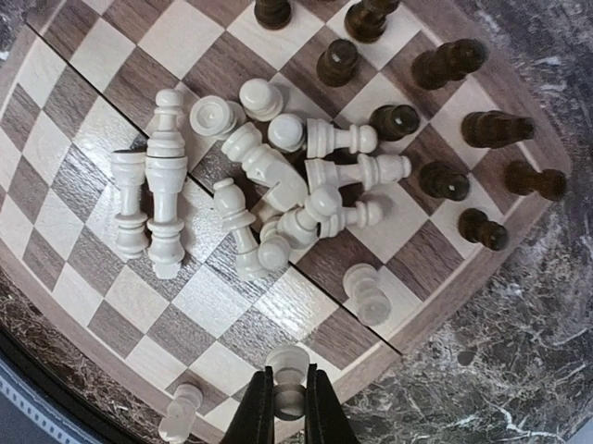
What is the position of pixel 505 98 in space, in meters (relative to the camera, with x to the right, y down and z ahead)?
(0.103, -0.059, 0.118)

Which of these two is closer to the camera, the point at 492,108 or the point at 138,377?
the point at 492,108

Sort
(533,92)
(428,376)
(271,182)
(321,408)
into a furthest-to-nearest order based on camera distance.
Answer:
(428,376)
(533,92)
(271,182)
(321,408)

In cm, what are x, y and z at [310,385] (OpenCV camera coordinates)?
(0.6, 4.5, 7.9)

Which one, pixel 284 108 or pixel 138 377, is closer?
pixel 284 108

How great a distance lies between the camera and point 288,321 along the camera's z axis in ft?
0.489

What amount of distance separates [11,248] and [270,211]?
17.1 cm

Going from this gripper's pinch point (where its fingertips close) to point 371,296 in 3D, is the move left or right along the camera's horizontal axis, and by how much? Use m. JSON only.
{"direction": "right", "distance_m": 0.030}

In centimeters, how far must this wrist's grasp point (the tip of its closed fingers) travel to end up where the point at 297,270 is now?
5.8

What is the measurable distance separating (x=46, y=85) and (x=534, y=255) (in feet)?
0.999

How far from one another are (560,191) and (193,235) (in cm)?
16.2

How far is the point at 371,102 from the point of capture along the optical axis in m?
0.123

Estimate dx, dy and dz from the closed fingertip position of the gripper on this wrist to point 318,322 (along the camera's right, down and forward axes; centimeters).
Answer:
(1.4, -0.4, 5.5)

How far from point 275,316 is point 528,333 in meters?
0.189

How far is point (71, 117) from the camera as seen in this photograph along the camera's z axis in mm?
128

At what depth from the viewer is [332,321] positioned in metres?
0.148

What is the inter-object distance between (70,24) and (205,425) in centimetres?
25.0

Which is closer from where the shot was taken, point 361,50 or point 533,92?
point 361,50

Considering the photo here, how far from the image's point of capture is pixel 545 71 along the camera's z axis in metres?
0.134

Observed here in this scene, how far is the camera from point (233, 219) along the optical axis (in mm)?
124

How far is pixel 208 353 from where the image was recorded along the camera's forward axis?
157 millimetres

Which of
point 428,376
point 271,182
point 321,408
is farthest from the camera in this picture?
point 428,376

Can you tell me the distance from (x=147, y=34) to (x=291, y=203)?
0.335 feet

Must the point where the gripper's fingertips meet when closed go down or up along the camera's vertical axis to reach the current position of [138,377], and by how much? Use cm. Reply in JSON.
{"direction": "down", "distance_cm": 4.5}

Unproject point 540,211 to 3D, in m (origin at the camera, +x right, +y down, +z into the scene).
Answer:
(0.133, -0.006, 0.131)

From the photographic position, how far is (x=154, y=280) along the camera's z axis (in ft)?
0.485

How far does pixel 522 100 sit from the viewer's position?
11.8cm
